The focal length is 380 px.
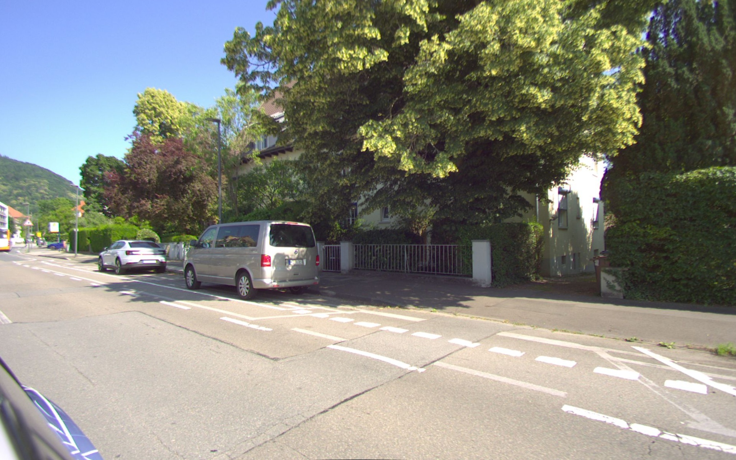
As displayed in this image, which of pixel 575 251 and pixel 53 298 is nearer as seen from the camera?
pixel 53 298

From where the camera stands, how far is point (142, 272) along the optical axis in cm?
1680

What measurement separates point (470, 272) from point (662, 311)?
179 inches

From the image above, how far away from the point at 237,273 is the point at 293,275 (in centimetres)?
150

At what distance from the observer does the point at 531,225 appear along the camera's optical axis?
12.5 meters

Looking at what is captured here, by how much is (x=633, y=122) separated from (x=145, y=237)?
120 ft

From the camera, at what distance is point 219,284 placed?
402 inches

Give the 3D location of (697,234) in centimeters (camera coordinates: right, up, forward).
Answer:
(658, -10, 751)

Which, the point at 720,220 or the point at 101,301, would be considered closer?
the point at 720,220

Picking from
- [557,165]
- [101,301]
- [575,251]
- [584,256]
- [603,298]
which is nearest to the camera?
[603,298]

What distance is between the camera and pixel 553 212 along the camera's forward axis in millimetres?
15388

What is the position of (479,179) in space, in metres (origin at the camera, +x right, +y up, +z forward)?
(3.52, 1.43, 11.50)

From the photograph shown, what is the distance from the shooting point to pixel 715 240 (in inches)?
288

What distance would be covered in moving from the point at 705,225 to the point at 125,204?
28.1m

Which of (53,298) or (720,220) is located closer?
(720,220)

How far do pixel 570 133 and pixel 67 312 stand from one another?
36.4 feet

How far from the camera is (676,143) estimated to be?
306 inches

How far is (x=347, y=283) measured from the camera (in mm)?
12092

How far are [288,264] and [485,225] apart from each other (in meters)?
5.58

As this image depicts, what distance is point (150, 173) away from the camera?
24.2m

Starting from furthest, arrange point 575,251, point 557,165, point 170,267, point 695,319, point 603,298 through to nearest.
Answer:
point 170,267
point 575,251
point 557,165
point 603,298
point 695,319

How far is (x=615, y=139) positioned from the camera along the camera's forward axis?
707 cm

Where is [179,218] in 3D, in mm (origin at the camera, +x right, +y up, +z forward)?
(-11946, 633, 25002)
